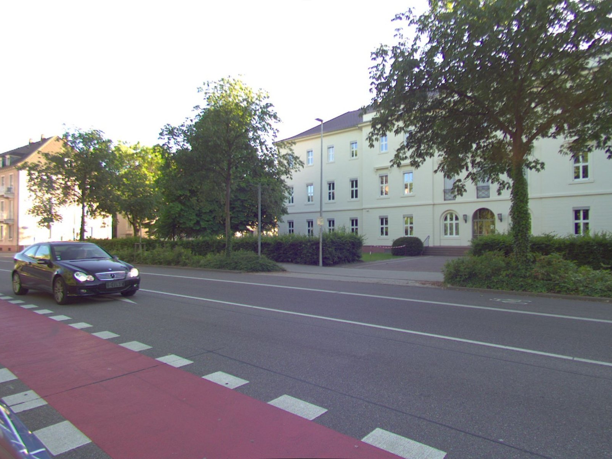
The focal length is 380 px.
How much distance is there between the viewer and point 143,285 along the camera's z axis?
41.3ft

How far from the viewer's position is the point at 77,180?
2873 cm

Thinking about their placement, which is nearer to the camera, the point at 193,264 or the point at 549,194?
the point at 193,264

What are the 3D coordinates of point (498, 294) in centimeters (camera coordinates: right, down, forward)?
(542, 177, 1070)

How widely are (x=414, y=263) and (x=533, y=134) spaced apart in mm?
12030

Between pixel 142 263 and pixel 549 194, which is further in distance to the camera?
pixel 549 194

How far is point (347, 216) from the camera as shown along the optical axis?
40.7 meters

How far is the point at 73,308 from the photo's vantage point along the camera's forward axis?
832 cm

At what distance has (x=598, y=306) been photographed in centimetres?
867

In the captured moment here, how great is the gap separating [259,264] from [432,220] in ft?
68.0

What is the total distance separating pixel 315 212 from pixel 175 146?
2363 cm

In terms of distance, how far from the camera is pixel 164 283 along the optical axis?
43.3 feet

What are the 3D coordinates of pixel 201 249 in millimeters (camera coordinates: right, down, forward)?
(-8047, 1542, 29615)

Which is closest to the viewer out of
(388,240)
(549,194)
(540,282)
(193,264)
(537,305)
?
(537,305)

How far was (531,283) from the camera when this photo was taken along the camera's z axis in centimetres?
1095

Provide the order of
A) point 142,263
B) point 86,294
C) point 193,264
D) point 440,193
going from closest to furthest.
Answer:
point 86,294
point 193,264
point 142,263
point 440,193

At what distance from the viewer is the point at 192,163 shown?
65.2ft

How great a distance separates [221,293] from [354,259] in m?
15.0

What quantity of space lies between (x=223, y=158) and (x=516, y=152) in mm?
13563

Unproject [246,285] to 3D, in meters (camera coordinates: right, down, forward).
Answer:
(-2.01, 1.84, 12.97)

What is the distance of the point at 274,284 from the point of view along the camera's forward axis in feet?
44.1

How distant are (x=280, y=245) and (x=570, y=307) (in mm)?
17888

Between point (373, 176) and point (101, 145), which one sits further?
point (373, 176)
